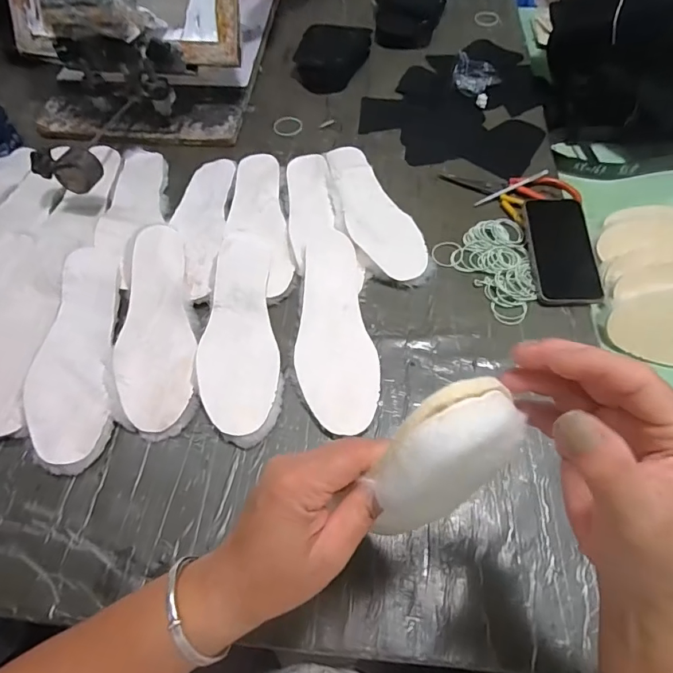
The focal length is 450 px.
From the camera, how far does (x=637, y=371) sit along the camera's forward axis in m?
0.20

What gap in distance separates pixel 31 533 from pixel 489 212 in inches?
25.69

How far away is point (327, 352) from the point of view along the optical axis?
0.53 m

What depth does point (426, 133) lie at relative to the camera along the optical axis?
0.73 metres

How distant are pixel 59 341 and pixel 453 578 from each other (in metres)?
0.49

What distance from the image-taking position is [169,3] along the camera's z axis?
0.71m

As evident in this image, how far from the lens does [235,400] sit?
19.06 inches

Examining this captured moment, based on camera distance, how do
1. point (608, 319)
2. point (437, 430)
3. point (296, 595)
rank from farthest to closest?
point (608, 319) > point (296, 595) > point (437, 430)

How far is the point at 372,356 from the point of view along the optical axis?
1.704ft

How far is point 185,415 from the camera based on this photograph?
48.9 cm

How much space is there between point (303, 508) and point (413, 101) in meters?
0.75

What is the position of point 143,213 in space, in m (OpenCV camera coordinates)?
(-0.277, -0.176, 0.649)

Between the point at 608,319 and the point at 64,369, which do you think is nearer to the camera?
the point at 64,369

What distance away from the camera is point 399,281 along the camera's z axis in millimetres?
571

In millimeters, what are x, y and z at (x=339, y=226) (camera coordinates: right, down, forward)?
(4, -147, 606)

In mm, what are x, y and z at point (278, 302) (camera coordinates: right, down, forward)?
(-73, -42, 569)

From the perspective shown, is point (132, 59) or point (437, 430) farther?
point (132, 59)

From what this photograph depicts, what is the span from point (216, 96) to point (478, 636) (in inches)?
33.19

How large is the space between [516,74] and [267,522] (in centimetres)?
83.7

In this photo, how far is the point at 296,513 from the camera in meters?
0.23

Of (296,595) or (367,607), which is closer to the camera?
(296,595)

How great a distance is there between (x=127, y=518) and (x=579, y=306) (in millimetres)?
552

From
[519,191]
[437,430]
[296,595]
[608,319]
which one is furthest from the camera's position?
[519,191]
